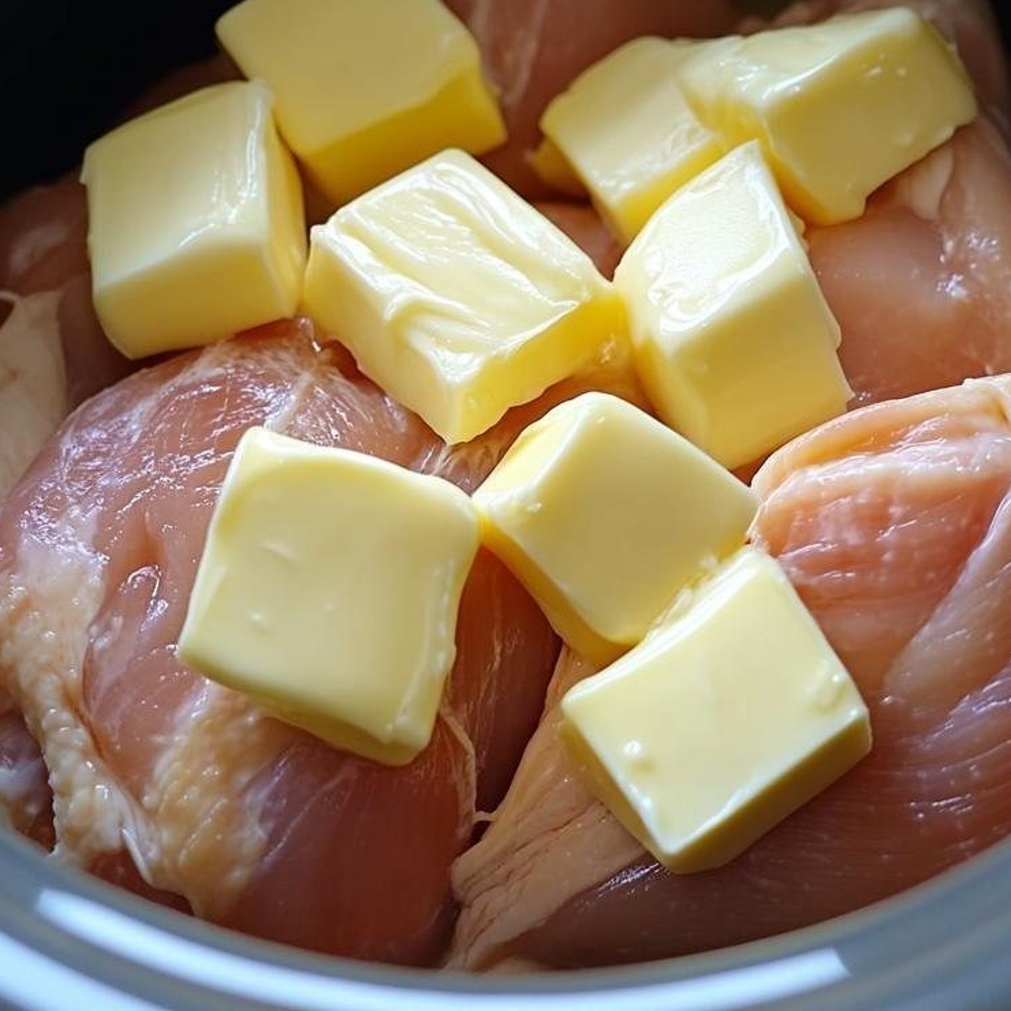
**How far does the raw chicken piece located at (186, 731) lie from the point of view of this shot in m?**
Its depth is about 0.306 m.

**How far does the camera sit from the butter cube located at (332, 592) in m?**
Roughly 0.297 m.

**Give an estimate of the distance between the butter cube located at (332, 592) and the raw chicken piece located at (186, 731). Answer in m.**
Straight line: 0.028 m.

**Give me the range from the camera to pixel (992, 645). Answer in m.**
Roughly 0.302 m.

**Which one is deeper in the image, pixel (224, 603) or pixel (656, 141)?**
My answer is pixel (656, 141).

**Straight-line distance, pixel (226, 416) to pixel (992, 645) in m?**
About 0.105 m, straight-line.

